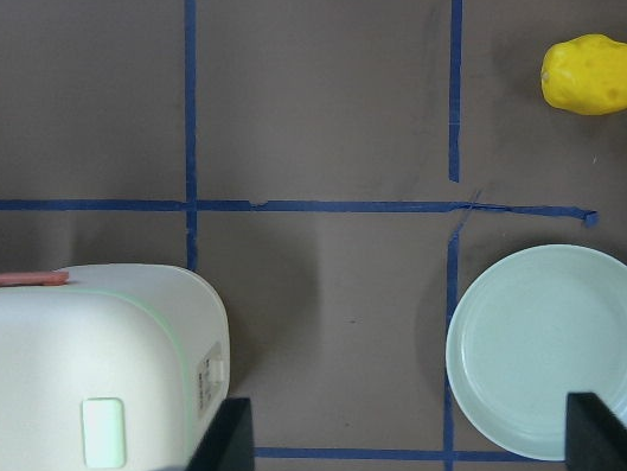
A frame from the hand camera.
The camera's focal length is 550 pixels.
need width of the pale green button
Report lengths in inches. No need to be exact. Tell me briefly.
1 inch
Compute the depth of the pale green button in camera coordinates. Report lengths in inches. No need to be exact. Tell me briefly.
About 13 inches from the camera.
